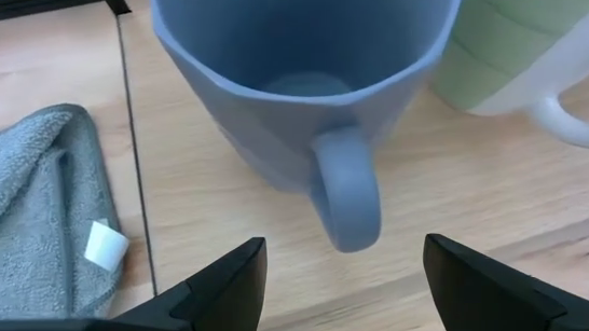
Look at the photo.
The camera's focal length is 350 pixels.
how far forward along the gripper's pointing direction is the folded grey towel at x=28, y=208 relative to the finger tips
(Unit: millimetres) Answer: 90mm.
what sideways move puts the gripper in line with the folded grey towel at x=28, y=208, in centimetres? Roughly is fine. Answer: 18cm left.
